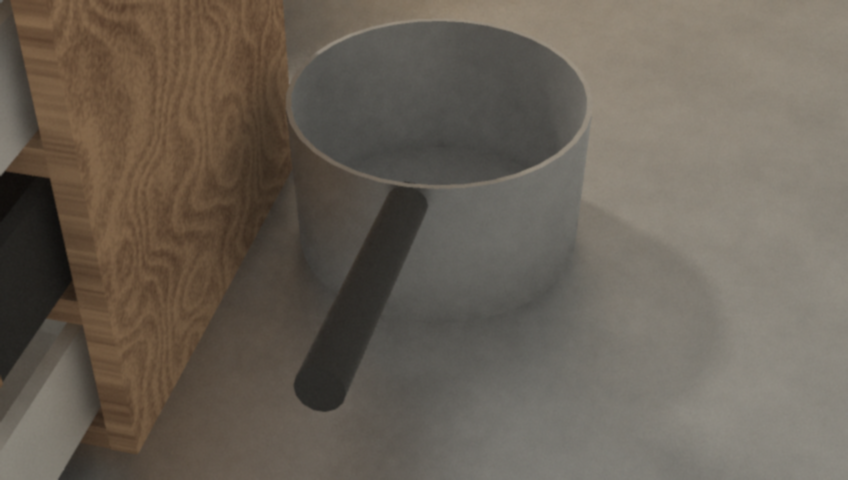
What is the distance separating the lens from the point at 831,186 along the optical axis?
0.831 metres

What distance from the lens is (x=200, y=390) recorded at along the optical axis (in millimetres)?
695

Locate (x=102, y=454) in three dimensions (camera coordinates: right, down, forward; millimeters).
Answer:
(-160, 107, 661)

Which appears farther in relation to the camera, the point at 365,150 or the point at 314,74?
the point at 365,150

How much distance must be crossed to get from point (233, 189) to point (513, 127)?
0.621 feet

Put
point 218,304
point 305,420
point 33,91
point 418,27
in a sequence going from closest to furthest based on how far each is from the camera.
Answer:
1. point 33,91
2. point 305,420
3. point 218,304
4. point 418,27

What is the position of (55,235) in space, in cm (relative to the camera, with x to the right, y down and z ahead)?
(-16.3, -0.2, 59.0)

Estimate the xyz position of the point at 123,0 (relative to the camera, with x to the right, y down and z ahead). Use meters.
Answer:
(-0.128, -0.102, 0.566)

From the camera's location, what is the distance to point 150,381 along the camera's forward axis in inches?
26.11

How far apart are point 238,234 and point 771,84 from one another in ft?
1.299

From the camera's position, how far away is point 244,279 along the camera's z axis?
76.3 cm

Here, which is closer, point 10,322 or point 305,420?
point 10,322

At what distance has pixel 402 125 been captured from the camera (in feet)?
2.767

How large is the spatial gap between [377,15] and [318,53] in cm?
23.1

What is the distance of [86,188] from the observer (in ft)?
1.833

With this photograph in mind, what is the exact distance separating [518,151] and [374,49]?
0.113 m

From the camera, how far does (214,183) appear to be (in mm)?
710

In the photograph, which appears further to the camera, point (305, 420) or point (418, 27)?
point (418, 27)

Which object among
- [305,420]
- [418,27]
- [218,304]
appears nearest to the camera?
[305,420]

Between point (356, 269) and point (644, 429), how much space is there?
0.179 m

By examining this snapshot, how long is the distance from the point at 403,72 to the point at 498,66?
59 mm

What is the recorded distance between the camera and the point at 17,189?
26.04 inches

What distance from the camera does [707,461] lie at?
0.658 m
